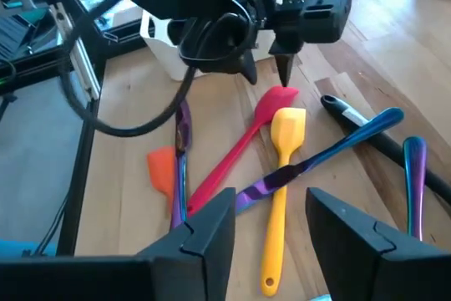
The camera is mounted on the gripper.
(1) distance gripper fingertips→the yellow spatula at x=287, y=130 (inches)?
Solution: 8.2 in
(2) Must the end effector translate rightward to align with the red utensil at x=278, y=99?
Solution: yes
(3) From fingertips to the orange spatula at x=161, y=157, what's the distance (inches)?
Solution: 9.8 in
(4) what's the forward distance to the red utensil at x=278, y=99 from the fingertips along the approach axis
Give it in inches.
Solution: 9.8 in
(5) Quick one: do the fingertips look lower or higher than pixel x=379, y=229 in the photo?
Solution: higher
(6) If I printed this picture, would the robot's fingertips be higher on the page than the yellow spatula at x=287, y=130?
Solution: no
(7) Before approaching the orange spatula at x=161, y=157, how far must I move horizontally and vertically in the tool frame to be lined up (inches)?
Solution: 4.6 in to the left and 2.7 in down
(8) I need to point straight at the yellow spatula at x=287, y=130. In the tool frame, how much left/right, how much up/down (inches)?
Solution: 1.3 in to the right and 1.3 in down
